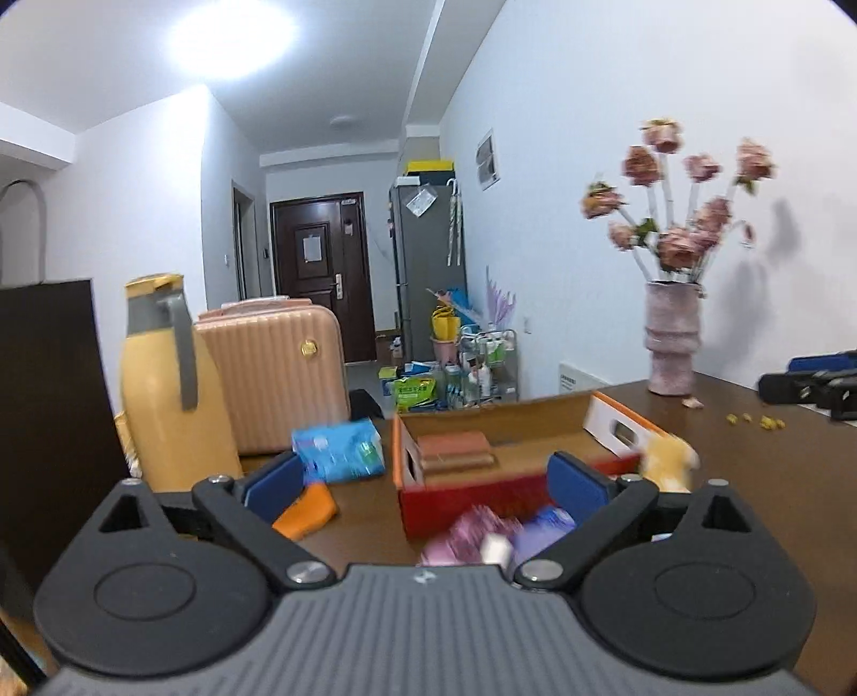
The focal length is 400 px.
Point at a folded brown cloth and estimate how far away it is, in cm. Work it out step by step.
Pixel: (456, 455)
Endpoints: (420, 455), (492, 447)
Apparent span = sqrt((492 - 420)**2 + (455 - 447)**2) = 72 px
True span ~ 9.9 cm
Depth = focal length * true span / apparent span = 400 * 9.9 / 72 = 55.0 cm
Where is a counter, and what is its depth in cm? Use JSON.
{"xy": [750, 482], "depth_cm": 37.3}
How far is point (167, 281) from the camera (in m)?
0.368
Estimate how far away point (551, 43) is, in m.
1.237
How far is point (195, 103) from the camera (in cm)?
216.8
